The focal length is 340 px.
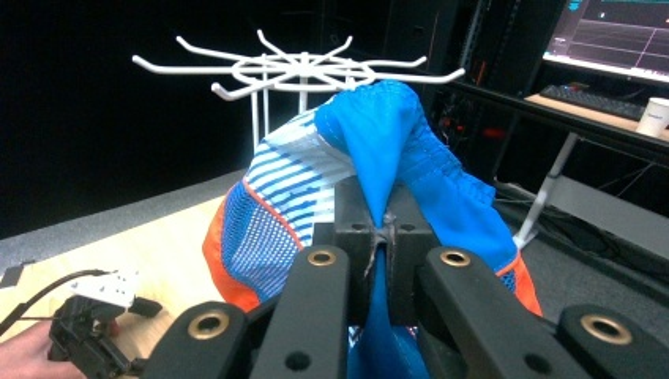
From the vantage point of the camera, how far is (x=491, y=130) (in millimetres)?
1845

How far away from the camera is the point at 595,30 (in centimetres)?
124.1

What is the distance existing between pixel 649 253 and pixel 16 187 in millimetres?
2775

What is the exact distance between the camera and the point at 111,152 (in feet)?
4.69

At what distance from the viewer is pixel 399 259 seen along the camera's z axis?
7.9 centimetres

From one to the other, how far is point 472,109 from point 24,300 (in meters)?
2.03

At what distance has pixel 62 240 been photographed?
137.1 centimetres

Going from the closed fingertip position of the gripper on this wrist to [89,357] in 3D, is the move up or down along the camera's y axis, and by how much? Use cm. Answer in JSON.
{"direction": "down", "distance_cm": 18.1}

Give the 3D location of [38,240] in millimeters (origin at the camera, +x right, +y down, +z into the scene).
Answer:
(-1178, 206, 1357)

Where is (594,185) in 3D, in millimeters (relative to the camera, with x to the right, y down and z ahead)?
(1186, -16, 1552)

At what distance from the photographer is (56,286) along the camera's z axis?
39.5 centimetres

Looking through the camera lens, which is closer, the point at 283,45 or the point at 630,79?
the point at 630,79

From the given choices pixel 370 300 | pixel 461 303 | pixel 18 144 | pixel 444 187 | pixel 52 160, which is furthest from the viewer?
pixel 52 160

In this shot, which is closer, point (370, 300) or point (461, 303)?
point (461, 303)

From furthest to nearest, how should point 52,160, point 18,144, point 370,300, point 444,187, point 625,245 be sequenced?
point 625,245 > point 52,160 > point 18,144 > point 444,187 > point 370,300

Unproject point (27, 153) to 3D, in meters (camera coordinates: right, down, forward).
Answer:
(-1.119, -0.128, 1.244)

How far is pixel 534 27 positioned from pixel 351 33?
910mm

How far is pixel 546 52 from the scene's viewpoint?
1.37 metres

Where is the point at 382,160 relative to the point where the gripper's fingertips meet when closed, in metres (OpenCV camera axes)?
(0.005, -0.015, -0.015)

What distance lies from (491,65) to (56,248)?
2148 millimetres

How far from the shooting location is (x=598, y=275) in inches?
59.99

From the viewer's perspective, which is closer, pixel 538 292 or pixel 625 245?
pixel 538 292

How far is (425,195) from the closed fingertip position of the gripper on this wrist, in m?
0.03

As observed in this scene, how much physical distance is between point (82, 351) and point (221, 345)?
44.5 centimetres

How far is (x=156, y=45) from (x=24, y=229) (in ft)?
2.96

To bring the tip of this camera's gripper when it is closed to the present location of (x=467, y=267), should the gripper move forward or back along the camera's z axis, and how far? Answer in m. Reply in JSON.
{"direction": "back", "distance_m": 0.045}

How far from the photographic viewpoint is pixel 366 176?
0.315ft
